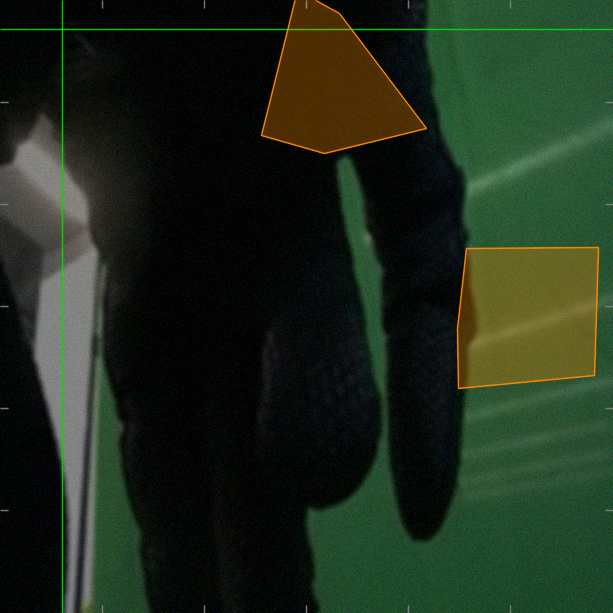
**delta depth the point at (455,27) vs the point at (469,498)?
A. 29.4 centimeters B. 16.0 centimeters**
B. 16.0 centimeters

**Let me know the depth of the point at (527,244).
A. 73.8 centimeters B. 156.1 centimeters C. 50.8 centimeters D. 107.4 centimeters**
A. 73.8 centimeters

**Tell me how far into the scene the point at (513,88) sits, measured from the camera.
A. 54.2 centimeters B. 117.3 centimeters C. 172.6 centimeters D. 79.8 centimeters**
D. 79.8 centimeters

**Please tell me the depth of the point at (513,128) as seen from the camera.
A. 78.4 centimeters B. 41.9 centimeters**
A. 78.4 centimeters

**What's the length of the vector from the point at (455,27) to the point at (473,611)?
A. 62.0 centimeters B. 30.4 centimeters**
A. 62.0 centimeters

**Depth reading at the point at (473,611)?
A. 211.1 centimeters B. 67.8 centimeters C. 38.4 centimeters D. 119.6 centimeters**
B. 67.8 centimeters

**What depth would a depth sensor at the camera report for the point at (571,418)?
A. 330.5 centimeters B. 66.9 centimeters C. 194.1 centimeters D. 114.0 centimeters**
B. 66.9 centimeters

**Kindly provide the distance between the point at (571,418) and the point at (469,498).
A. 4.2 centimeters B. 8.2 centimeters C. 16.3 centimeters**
C. 16.3 centimeters

